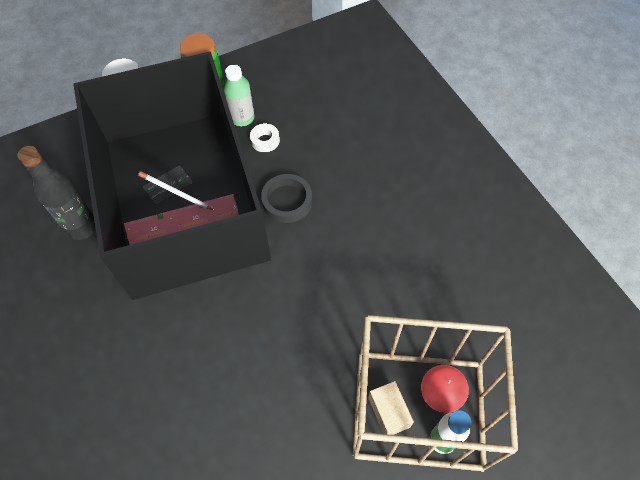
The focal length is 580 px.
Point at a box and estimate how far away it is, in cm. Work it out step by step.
Location: (390, 409)
Opposite edges: (376, 415), (404, 403)
Size in the image = √((404 - 376)² + (415 - 403)²) = 30 px
Actual size ≈ 4.7 cm
Distance = focal length × actual size / size in the image = 580 × 4.7 / 30 = 90.9 cm
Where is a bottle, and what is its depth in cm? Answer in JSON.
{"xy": [238, 96], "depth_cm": 116.2}
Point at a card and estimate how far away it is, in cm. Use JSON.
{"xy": [170, 178], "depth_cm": 117.3}
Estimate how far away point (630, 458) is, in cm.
91.0
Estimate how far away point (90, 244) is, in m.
1.106
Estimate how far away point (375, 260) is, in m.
1.083
